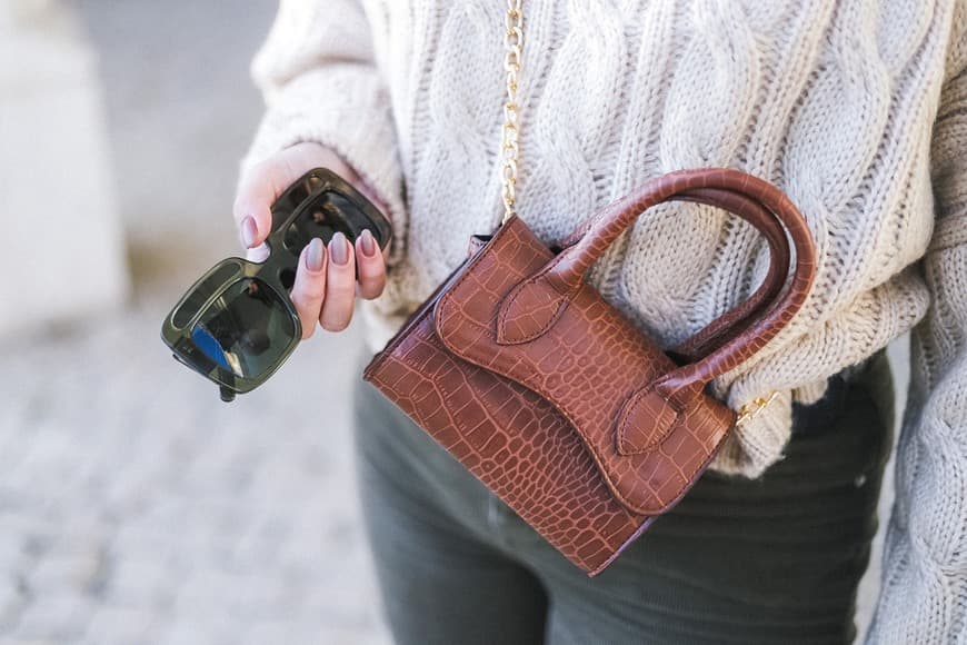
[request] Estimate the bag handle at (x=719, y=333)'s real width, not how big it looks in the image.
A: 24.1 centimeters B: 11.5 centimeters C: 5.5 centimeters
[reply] B
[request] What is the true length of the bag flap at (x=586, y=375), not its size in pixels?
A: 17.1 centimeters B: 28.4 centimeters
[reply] A
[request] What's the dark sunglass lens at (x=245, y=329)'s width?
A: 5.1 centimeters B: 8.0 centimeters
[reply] A
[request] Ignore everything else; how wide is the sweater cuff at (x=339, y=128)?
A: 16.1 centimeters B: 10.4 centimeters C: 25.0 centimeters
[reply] B
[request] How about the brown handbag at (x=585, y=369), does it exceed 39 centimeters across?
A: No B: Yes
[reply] A
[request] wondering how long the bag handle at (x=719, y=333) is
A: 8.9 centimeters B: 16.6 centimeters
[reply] B
